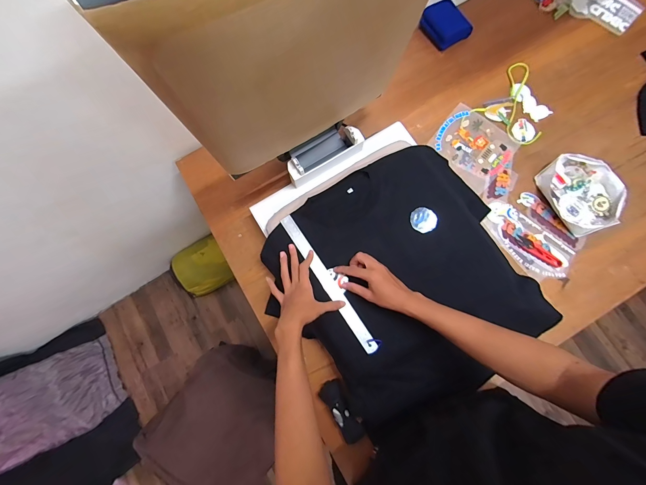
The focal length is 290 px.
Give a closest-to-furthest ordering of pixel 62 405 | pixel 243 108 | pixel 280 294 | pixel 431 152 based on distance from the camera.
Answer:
pixel 243 108 → pixel 280 294 → pixel 431 152 → pixel 62 405

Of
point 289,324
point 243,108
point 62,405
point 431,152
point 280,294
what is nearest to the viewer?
point 243,108

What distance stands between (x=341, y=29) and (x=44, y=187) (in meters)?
1.38

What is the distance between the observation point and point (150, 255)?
148.7 cm

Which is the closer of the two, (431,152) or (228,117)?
(228,117)

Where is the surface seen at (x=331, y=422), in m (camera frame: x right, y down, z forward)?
(0.020, 0.401, 0.643)

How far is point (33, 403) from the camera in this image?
1313mm

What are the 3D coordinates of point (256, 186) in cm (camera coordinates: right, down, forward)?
(-17.6, -14.9, 76.6)

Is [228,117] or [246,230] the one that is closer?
[228,117]

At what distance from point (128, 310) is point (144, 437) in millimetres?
841

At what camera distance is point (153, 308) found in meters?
1.48

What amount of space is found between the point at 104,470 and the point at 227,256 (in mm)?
1449

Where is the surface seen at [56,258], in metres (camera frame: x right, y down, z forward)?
(-1.240, 0.073, 1.342)

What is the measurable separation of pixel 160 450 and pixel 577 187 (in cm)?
132.1

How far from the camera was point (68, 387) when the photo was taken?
1.40 metres

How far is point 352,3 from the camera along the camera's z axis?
35.2 cm

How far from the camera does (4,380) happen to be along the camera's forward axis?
1.27 metres

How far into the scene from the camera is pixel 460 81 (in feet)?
2.67

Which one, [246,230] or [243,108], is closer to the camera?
[243,108]

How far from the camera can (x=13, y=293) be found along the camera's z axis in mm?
1273

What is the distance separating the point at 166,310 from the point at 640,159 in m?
1.88

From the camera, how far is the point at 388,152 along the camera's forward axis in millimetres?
672

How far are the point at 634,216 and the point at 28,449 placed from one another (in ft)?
7.36
